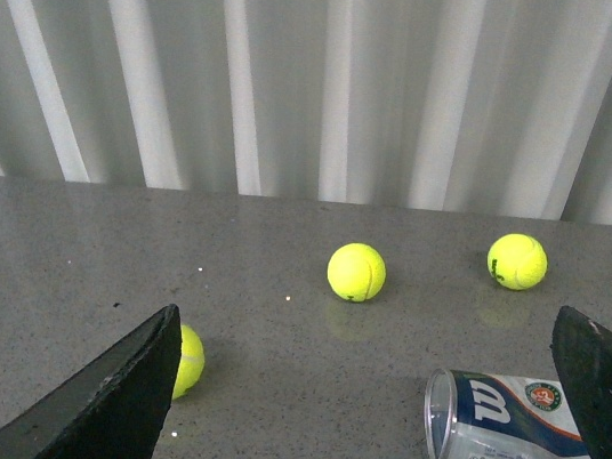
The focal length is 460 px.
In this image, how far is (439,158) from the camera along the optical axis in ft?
2.296

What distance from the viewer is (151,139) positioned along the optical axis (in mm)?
755

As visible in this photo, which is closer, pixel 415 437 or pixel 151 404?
pixel 151 404

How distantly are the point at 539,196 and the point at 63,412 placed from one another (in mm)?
766

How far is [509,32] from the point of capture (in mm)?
608

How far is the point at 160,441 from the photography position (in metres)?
0.385

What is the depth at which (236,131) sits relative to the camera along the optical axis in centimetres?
72.9

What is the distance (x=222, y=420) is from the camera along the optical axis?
0.404 m

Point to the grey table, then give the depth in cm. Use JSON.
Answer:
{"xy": [72, 258], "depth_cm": 60.9}

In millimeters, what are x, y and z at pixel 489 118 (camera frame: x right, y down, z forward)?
(273, -166, 668)

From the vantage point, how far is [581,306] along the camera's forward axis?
54.9cm

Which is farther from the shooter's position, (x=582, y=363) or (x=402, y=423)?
(x=402, y=423)

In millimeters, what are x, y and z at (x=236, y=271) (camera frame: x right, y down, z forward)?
(-89, 54, 594)

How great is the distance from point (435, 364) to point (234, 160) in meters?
0.473

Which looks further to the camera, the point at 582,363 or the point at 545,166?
the point at 545,166

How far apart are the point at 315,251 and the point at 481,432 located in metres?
0.346

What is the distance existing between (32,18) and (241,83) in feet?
0.997

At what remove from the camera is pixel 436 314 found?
532 millimetres
